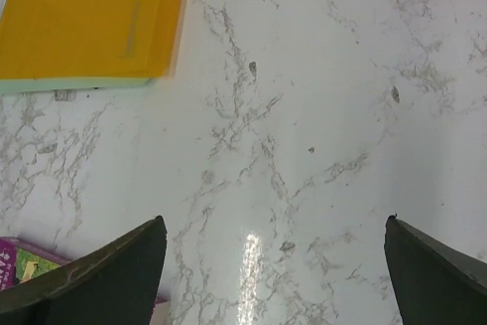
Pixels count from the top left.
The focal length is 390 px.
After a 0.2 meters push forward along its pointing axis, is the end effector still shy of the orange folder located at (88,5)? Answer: yes
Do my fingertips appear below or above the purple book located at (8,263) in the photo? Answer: In the photo, the fingertips are above the purple book located at (8,263).
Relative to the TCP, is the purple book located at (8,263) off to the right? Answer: no
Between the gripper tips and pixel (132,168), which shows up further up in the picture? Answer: Pixel (132,168) is further up in the picture.
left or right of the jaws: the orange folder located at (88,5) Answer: I'm going with left.
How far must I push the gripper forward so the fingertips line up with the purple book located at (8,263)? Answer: The purple book located at (8,263): 9.5 centimeters.
